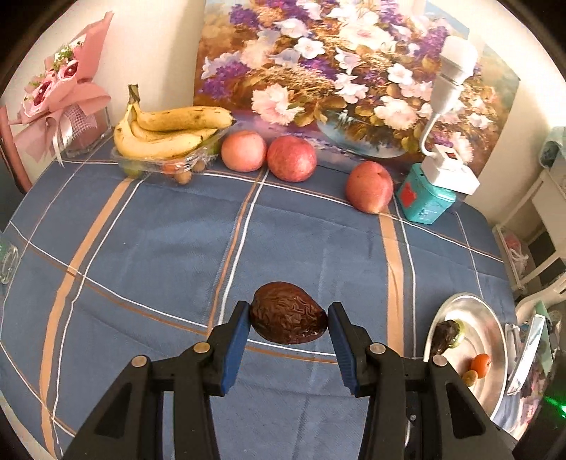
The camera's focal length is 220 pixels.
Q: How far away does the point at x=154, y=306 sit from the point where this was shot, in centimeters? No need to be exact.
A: The camera is 20 centimeters from the point at x=154, y=306.
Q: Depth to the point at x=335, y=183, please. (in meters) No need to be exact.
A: That's 0.35 meters.
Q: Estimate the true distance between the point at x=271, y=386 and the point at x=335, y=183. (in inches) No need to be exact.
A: My estimate is 12 inches.
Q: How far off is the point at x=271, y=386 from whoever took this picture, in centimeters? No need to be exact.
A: It's 18 centimeters away.
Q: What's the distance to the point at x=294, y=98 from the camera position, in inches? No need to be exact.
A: Approximately 11 inches.
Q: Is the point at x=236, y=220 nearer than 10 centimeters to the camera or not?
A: nope
